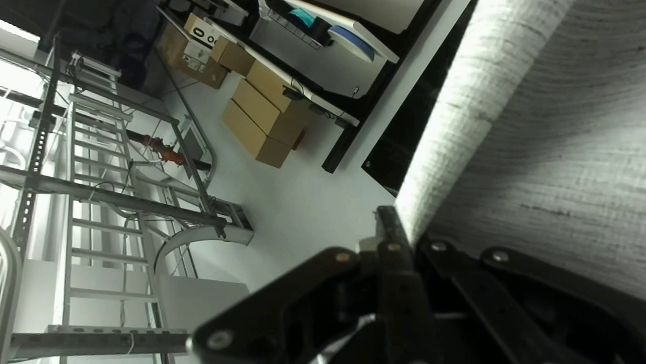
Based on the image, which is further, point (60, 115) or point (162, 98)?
point (162, 98)

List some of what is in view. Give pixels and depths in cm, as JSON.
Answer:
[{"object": "ladder-like rack", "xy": [100, 237], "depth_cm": 151.9}]

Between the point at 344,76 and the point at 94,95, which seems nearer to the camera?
the point at 344,76

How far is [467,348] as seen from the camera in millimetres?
85

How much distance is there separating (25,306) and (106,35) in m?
4.172

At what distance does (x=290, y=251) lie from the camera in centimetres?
195.8

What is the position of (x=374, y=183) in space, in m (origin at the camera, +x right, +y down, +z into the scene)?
(0.224, 0.004, 1.669)

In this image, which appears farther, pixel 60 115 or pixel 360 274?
pixel 60 115

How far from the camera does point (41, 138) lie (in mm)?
1729

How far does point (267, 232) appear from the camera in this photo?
214.6 cm

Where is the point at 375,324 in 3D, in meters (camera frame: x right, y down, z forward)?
(0.013, 0.036, 0.094)

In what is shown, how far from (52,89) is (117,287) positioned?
1.527 meters

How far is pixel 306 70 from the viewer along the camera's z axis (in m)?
2.251

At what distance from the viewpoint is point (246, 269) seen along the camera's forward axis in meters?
2.195

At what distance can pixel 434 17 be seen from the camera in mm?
1680

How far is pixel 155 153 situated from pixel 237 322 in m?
3.173

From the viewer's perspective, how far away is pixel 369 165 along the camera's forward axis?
1717mm
